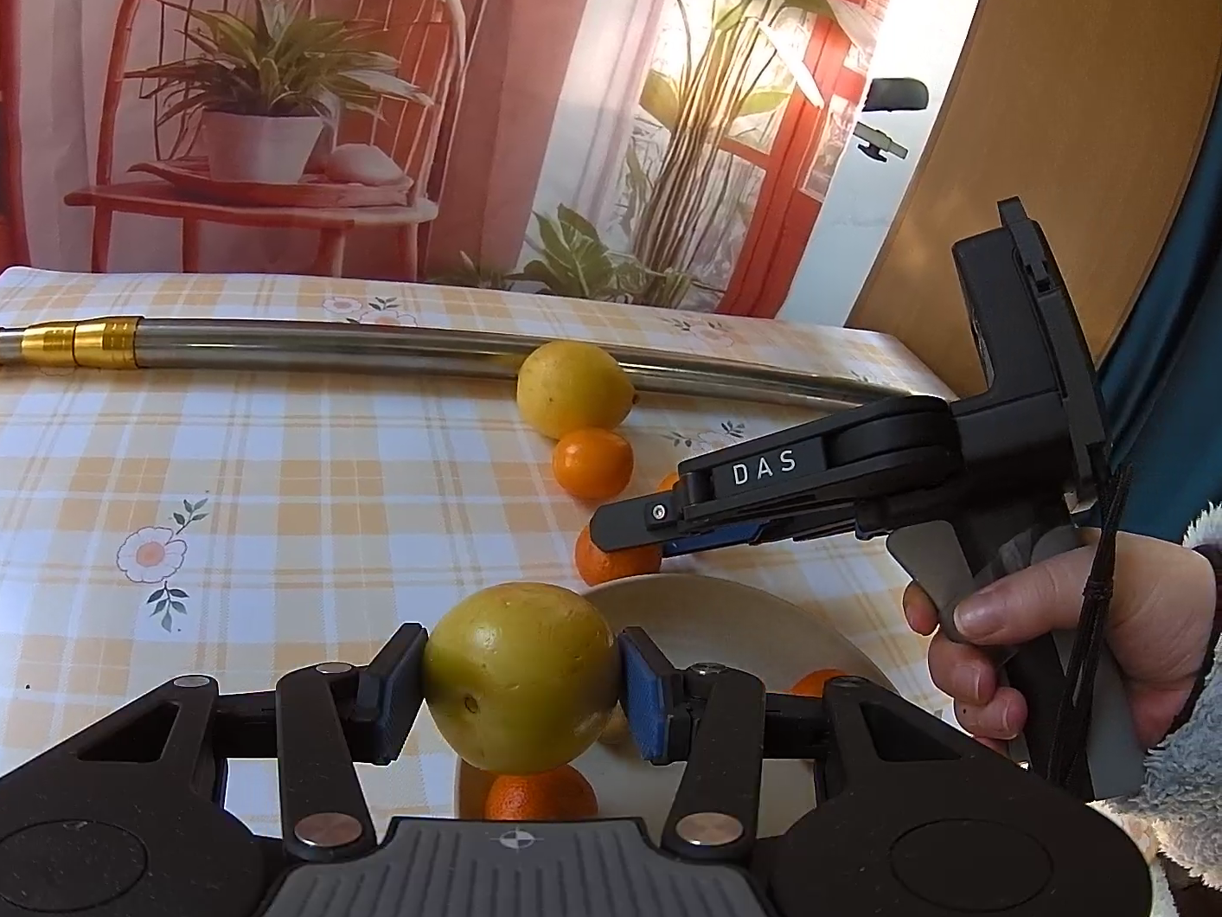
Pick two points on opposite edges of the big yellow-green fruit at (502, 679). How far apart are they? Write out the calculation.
Actual size ≈ 3.9 cm
Endpoints: (425, 685), (620, 672)
Size in pixels = √((620 - 425)² + (685 - 672)²) = 195 px
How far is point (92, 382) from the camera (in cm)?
30.4
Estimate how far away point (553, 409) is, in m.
0.325
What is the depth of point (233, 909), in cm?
4.4
